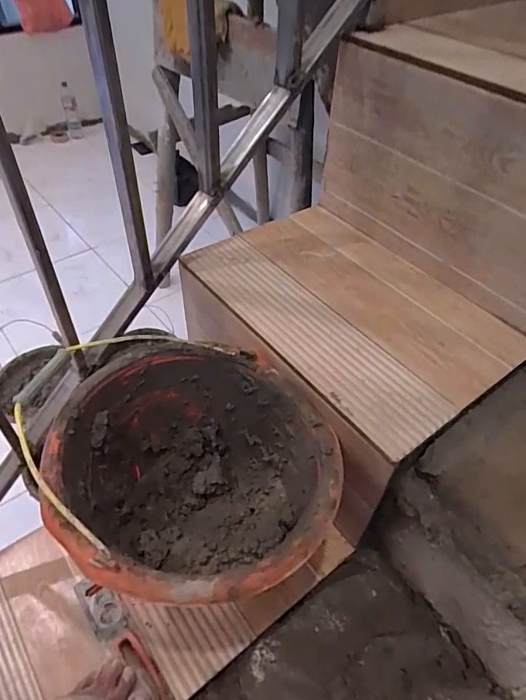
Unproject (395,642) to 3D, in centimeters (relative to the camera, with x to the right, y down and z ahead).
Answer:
(15.2, 33.6, 52.6)

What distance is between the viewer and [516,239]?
20.52 inches

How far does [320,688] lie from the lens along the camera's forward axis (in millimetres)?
491

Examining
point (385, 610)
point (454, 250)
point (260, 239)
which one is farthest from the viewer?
point (260, 239)

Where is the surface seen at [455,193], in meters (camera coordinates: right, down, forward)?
(0.234, -0.190, 0.556)

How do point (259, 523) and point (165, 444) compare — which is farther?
point (165, 444)

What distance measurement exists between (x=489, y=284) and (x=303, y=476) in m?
0.336

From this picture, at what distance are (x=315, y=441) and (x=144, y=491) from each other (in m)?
0.255

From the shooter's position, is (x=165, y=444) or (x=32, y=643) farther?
(x=32, y=643)

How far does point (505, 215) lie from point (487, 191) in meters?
0.034

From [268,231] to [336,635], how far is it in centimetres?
53.9

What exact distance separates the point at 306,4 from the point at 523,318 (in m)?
0.443

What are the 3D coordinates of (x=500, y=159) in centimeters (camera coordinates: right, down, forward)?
(25.9, -20.7, 49.8)

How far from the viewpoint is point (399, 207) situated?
64.2cm

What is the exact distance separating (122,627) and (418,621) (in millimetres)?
431

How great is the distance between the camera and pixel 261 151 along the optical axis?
1.883 meters

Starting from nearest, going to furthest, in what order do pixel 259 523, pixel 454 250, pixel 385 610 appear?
1. pixel 259 523
2. pixel 385 610
3. pixel 454 250

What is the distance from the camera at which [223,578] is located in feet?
1.235

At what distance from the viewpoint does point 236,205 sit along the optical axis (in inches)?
93.12

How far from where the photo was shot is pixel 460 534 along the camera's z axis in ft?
1.471

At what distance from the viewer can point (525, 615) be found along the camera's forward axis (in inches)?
16.35

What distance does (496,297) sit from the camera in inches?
22.55
